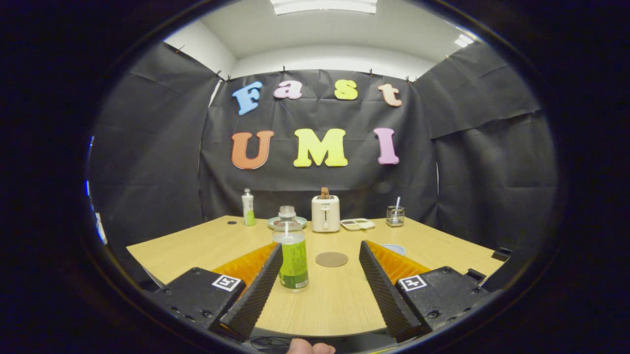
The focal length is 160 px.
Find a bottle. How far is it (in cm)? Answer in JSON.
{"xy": [292, 255], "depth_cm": 23.4}
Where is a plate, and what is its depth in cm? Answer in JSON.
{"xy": [271, 221], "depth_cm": 76.4}
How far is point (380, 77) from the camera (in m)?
1.038
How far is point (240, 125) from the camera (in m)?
1.013
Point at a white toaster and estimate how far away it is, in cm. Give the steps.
Location: (325, 213)
Edge pixels: (311, 214), (339, 213)
Span in pixels = sqrt((339 - 311)^2 + (214 - 213)^2) = 28 px
Real span: about 12.2 cm
Distance from the camera = focal length * real span / span in pixels = 160 * 12.2 / 28 = 69.7 cm
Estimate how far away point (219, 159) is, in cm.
95.5
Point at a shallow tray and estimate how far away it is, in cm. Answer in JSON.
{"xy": [358, 224], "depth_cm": 72.4}
